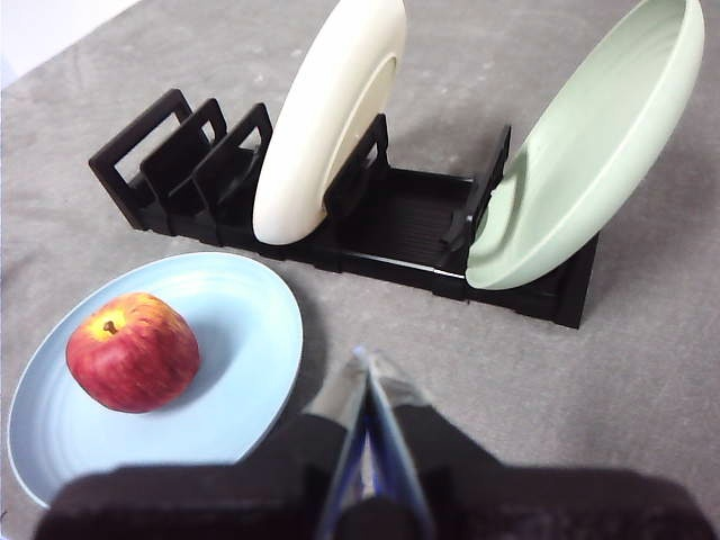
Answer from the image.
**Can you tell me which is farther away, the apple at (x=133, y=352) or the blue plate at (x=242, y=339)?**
the blue plate

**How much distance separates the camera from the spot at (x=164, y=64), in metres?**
around 0.710m

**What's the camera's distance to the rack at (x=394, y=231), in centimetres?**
around 41.6cm

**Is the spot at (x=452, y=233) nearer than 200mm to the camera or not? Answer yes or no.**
no

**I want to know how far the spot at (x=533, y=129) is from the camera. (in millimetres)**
around 399mm

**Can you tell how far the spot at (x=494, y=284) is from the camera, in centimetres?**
around 28.0cm

